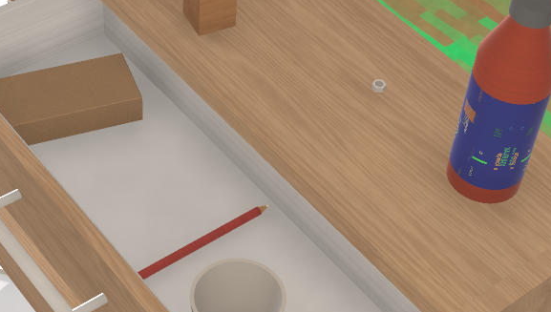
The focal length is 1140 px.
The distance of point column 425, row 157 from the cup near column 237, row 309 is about 181mm.
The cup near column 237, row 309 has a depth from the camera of 854mm.
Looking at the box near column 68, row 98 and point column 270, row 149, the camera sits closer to point column 270, row 149.
